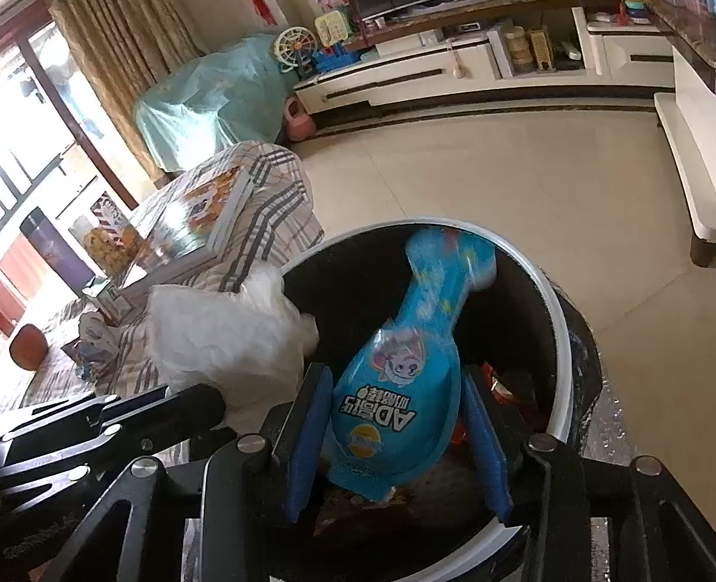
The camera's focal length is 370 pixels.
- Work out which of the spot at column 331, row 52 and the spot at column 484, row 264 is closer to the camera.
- the spot at column 484, row 264
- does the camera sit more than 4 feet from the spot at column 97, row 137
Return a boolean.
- true
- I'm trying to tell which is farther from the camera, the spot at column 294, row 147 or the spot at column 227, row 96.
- the spot at column 294, row 147
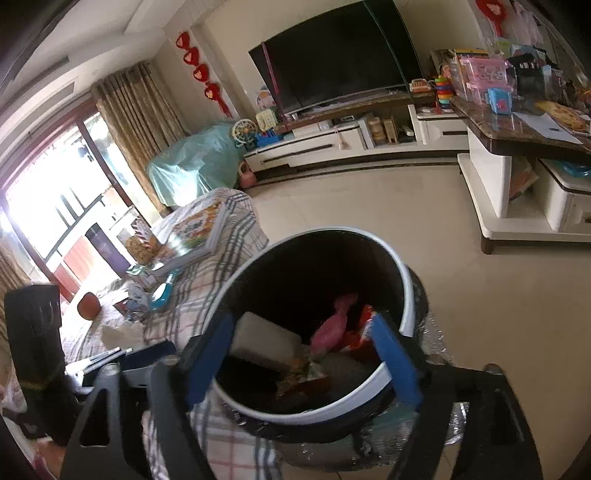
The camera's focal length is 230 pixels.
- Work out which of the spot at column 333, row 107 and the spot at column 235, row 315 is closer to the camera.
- the spot at column 235, row 315
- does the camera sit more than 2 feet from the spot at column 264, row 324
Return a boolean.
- false
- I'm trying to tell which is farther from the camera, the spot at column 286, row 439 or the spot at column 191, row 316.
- the spot at column 191, row 316
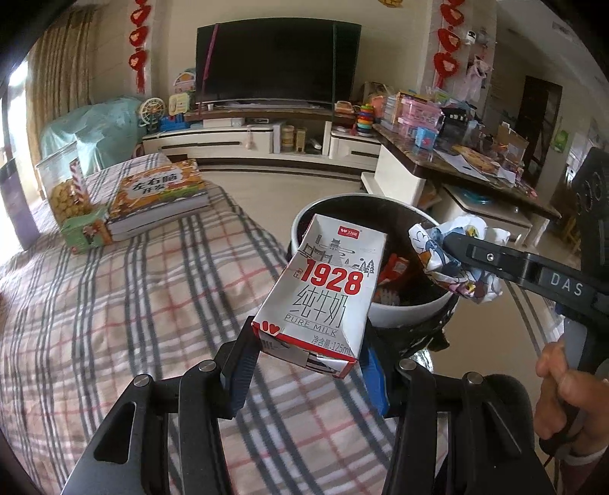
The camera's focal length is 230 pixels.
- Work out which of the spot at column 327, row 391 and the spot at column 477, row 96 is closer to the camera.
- the spot at column 327, row 391
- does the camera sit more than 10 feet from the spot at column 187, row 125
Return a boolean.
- false
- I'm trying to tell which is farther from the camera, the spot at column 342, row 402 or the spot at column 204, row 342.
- the spot at column 204, row 342
